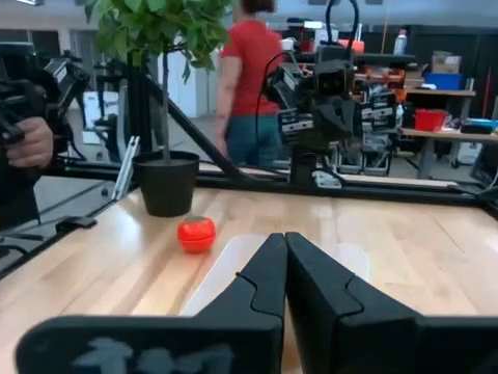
With respect to the gripper tips, the lateral displacement of the small red tomato-like ball is 85 mm left.
From the viewpoint of this photo, the small red tomato-like ball is 464 mm away.
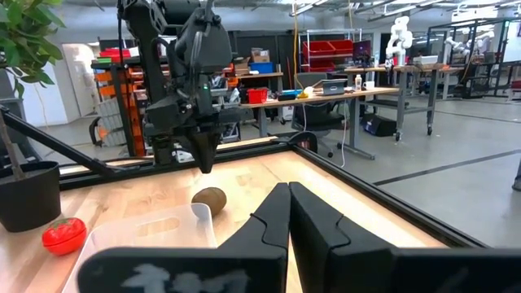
With respect to the gripper tips, the lateral displacement of the small red tomato-like ball is 302 mm left.
From the viewpoint of this photo, the small red tomato-like ball is 382 mm away.
